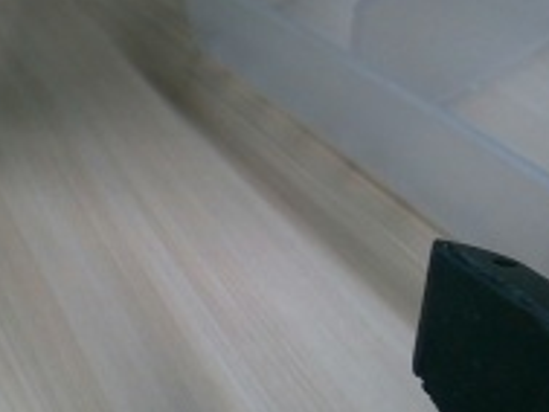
Input: Report the depth value at the point at (442, 358). Report lengths in cm. Just the number.
Output: 9.9
Input: is the point at (477, 27) more distant from the lens than the point at (306, 10)
True or false?
Output: false
Input: How far off is the point at (155, 91) from the point at (477, 27) in cm? Just the number.
Output: 12.3
